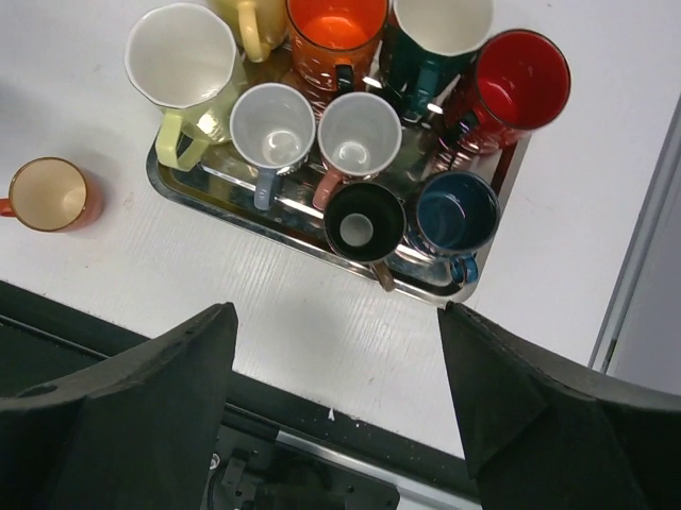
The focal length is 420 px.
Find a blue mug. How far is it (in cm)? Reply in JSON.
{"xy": [452, 213], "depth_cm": 41.8}
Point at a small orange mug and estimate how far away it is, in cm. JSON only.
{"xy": [336, 34], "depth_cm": 42.1}
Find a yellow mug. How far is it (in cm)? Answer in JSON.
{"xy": [256, 21], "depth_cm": 35.5}
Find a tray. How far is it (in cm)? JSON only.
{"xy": [218, 188], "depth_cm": 40.6}
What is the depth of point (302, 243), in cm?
40.9
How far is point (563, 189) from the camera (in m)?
0.438
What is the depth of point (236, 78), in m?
0.312
